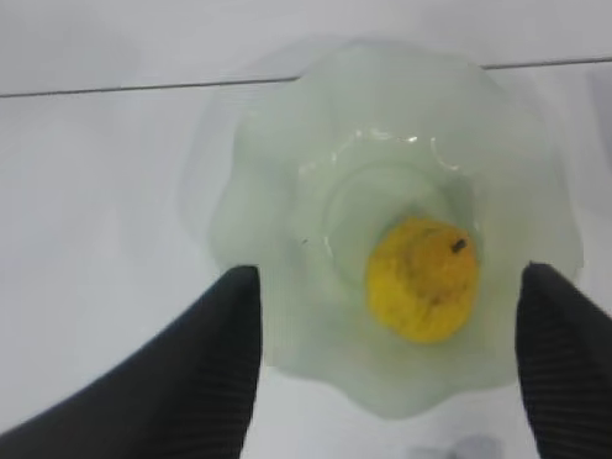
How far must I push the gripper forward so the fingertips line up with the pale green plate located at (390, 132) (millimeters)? 288 mm
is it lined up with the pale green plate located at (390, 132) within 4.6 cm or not no
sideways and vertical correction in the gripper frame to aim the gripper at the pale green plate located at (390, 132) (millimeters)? 4 mm to the right / 65 mm down
